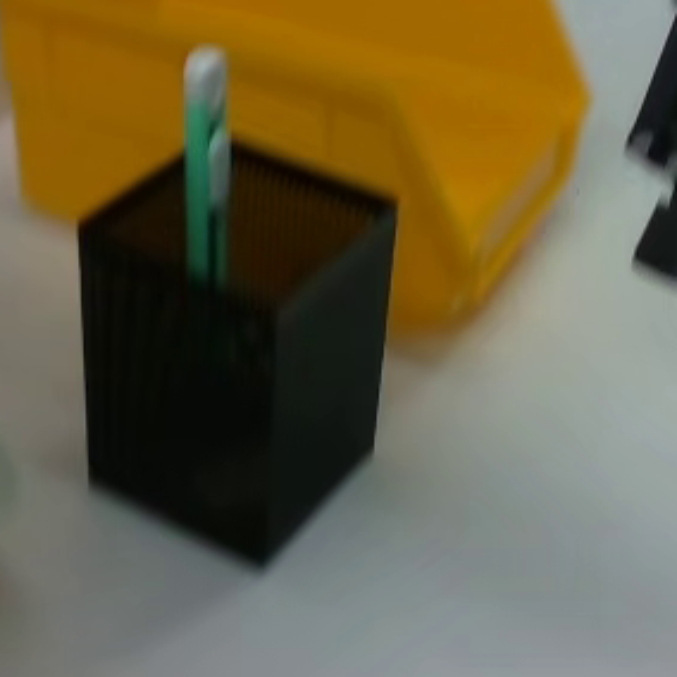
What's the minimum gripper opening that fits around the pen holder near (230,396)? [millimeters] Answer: 97
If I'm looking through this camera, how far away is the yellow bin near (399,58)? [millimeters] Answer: 640
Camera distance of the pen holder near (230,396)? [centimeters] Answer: 42.6
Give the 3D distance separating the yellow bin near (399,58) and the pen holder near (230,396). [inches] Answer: 10.0
